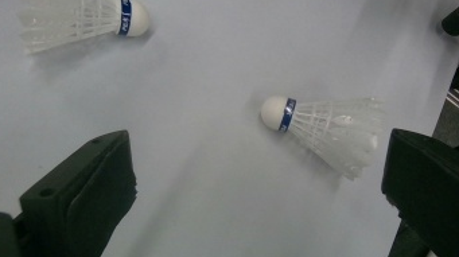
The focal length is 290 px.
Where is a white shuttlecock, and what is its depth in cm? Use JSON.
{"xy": [70, 14], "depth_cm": 17.4}
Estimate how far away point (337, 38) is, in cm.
27.6
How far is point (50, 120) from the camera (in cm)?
18.9
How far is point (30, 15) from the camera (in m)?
0.158
